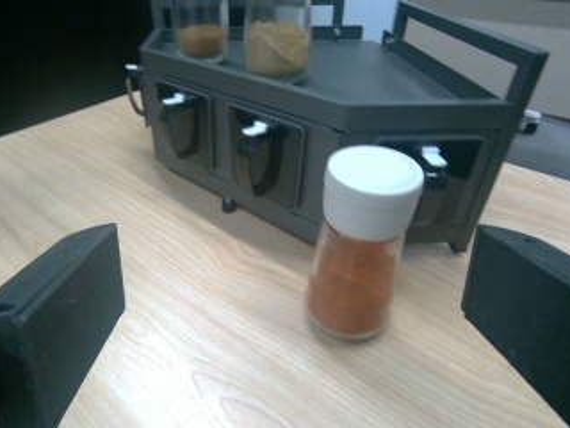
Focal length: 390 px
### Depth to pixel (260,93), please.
approximately 331 mm

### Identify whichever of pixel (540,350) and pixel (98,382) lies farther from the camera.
pixel (98,382)

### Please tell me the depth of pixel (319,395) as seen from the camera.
approximately 268 mm

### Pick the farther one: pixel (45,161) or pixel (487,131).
pixel (45,161)

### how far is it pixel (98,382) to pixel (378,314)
approximately 208 mm

